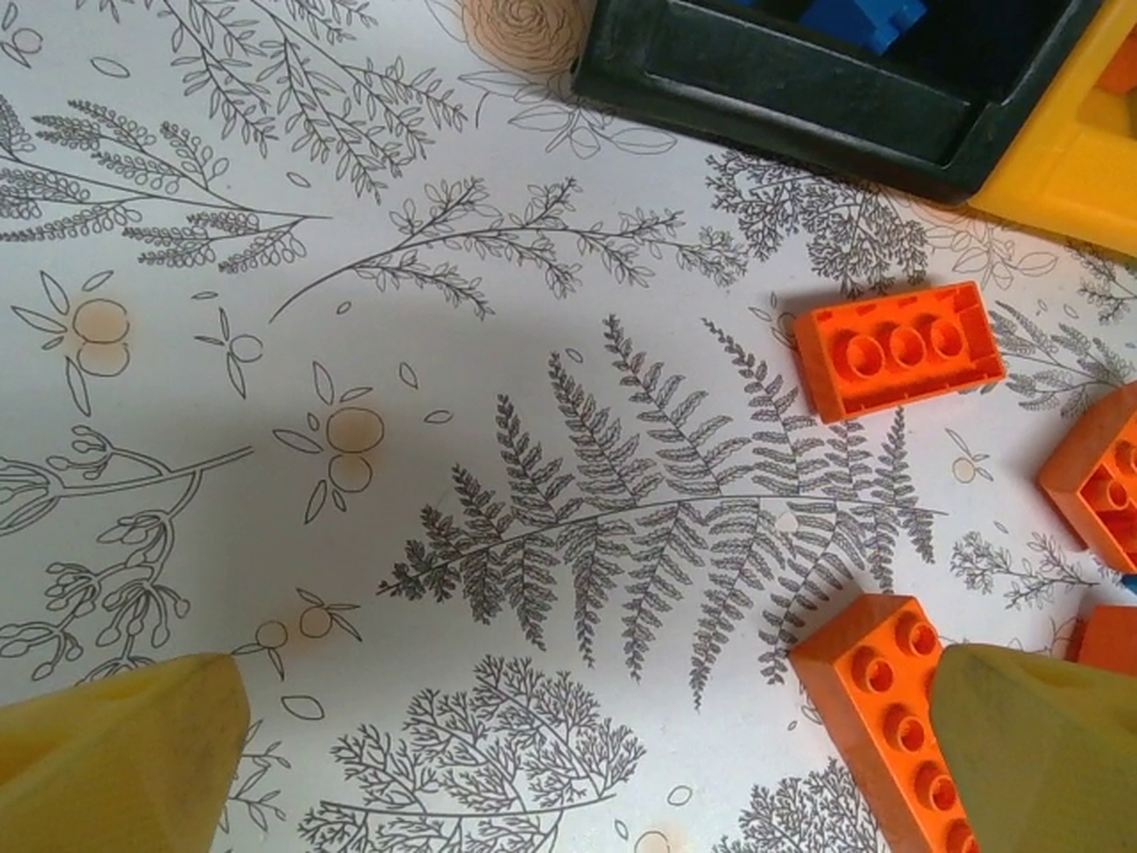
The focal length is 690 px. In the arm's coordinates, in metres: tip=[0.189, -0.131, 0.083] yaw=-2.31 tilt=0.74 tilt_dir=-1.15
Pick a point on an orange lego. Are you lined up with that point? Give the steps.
Orange lego: pixel (890, 350)
Where the gripper would land if lowered vertically: (481, 640)
Gap right in the image ~ 0.115 m
Gap up in the image ~ 0.076 m
Image right, in the arm's axes = (cos(yaw), sin(yaw)) = (cos(-2.31), sin(-2.31)) = (-0.674, -0.739)
Image up, in the arm's axes = (-sin(yaw), cos(yaw)) = (0.739, -0.674)
Move = gap right * image right + gap up * image up = 0.115 * (-0.674, -0.739) + 0.076 * (0.739, -0.674) = (-0.021, -0.136) m
Goal = tip + move = (0.189, -0.131) + (-0.021, -0.136) = (0.168, -0.267) m
Distance to move = sqrt((-0.021)**2 + (-0.136)**2) = 0.138 m
Lined up (within 0.02 m)? 0.138 >= 0.02, so no
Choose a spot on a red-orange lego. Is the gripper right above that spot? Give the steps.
Red-orange lego: pixel (1088, 475)
Where the gripper would land if lowered vertically: (481, 640)
Gap right in the image ~ 0.177 m
Gap up in the image ~ 0.041 m
Image right, in the arm's axes = (cos(yaw), sin(yaw)) = (cos(-2.31), sin(-2.31)) = (-0.674, -0.739)
Image up, in the arm's axes = (-sin(yaw), cos(yaw)) = (0.739, -0.674)
Move = gap right * image right + gap up * image up = 0.177 * (-0.674, -0.739) + 0.041 * (0.739, -0.674) = (-0.089, -0.158) m
Goal = tip + move = (0.189, -0.131) + (-0.089, -0.158) = (0.100, -0.289) m
Distance to move = sqrt((-0.089)**2 + (-0.158)**2) = 0.181 m
Lined up (within 0.02 m)? 0.181 >= 0.02, so no
